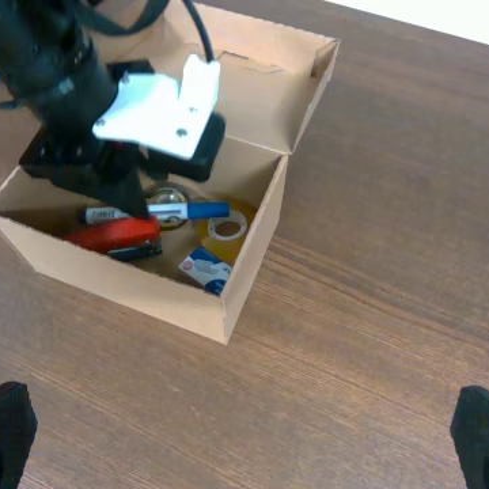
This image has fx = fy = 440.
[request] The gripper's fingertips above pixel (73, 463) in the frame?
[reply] yes
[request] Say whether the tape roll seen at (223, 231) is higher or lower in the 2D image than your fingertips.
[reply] higher
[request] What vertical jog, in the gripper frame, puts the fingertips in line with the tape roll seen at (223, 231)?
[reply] 9.0 centimeters down
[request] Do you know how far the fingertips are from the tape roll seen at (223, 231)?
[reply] 32.1 centimeters
